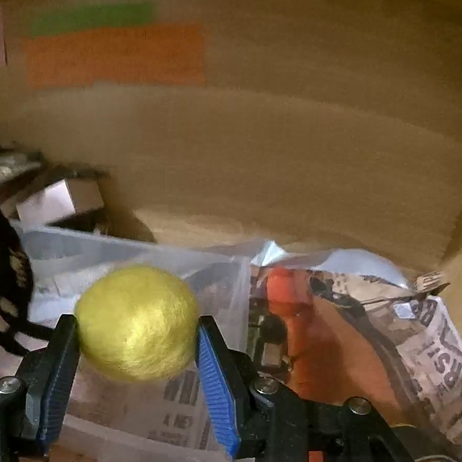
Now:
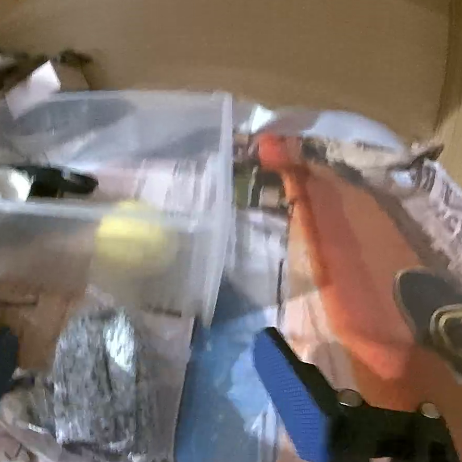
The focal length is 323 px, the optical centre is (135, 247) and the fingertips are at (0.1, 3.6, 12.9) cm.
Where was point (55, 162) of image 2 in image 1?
[65, 295]
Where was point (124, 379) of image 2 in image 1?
out of view
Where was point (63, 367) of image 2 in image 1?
out of view
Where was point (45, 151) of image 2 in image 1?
[55, 277]
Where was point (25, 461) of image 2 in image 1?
out of view
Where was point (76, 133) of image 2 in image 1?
[87, 264]
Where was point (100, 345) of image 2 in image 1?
out of view
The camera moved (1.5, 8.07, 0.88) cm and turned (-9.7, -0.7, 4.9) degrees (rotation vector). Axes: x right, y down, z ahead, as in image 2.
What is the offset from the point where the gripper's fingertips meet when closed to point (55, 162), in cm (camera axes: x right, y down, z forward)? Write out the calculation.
Match in image 1: (65, 295)
Lens distortion: small
Corrected for the turn = (65, 295) rotated by (9.7, 0.7, -4.9) degrees = (72, 246)
Parallax in y = 246 − 162 = 84 px
Pixels from centre = 246 − 247 = -1 px
Depth = (focal length × move down − pixels from centre × move ahead) ÷ parallax = (323 × 8.07 − (-1) × 0.88) ÷ 84 = (2606.61 − (-0.88)) ÷ 84 = 2607.49 ÷ 84 = 31.0 cm
Right of the camera ≈ -8.1 cm
Down from the camera ≈ -8.6 cm
From the fingertips = (right, down, depth) − fingertips = (-8.1, -8.6, 31.0) − (0.1, 3.6, 12.9) = (-8.2, -12.2, 18.1) cm
Between the fingers? no
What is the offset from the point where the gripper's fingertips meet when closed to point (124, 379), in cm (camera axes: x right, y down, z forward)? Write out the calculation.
Match in image 1: out of view, so can't triangulate
Estimated depth ≈ 12.2 cm
Right of the camera ≈ -0.4 cm
Down from the camera ≈ 5.3 cm
From the fingertips = (right, down, depth) − fingertips = (-0.4, 5.3, 12.2) − (0.1, 3.6, 12.9) = (-0.5, 1.7, -0.7) cm
Between the fingers? maybe
